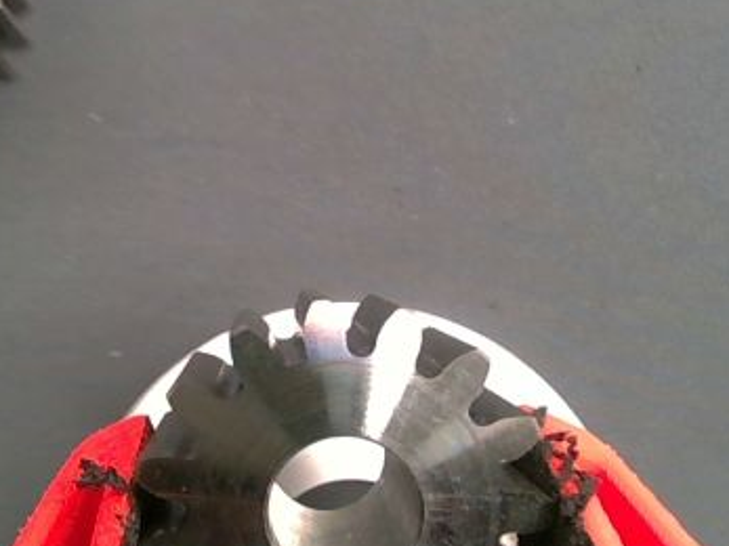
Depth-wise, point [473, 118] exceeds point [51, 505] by 5.4 inches.
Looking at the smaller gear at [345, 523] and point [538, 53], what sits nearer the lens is the smaller gear at [345, 523].
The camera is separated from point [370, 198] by 8.2 inches.
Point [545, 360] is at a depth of 8.3 inches.
